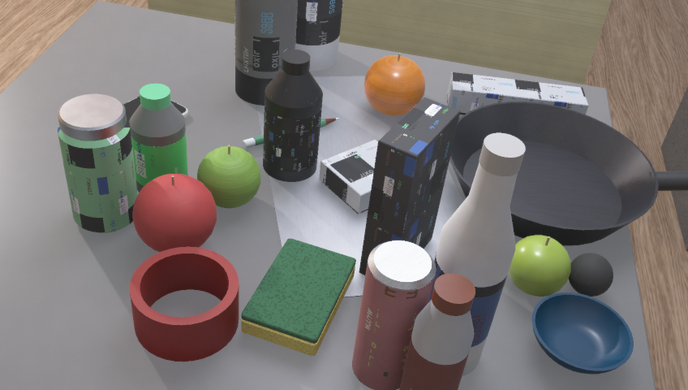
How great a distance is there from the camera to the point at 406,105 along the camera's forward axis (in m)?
0.941

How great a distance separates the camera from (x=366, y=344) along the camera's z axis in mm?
615

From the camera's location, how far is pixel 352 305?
718 mm

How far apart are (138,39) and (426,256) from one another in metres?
0.661

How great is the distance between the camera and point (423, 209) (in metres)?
0.722

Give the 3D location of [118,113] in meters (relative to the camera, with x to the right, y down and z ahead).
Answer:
(-0.210, -0.076, 0.701)

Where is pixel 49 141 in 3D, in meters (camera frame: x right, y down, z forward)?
(-0.342, -0.062, 0.870)

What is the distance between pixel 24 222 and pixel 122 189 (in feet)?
0.384

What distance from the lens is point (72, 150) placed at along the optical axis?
69.3 cm

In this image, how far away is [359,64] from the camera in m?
1.073

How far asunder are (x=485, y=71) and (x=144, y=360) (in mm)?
664

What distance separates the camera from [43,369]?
0.631 m

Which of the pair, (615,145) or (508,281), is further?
(615,145)

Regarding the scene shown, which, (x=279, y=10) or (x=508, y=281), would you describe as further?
(x=279, y=10)

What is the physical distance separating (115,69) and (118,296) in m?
0.413

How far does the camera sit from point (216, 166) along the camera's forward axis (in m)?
0.771

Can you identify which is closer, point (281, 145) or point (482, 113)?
point (281, 145)
